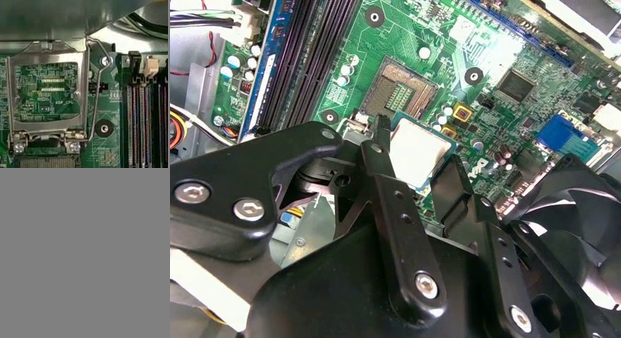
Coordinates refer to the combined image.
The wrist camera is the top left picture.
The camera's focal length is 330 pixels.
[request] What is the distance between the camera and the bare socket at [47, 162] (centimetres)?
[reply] About 21.5 cm.
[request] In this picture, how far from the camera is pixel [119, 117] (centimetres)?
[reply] About 22.7 cm.
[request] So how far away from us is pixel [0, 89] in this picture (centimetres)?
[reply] About 21.0 cm.
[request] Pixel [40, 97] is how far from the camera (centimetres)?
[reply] About 21.5 cm.
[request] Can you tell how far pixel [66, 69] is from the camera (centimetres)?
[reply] About 21.9 cm.
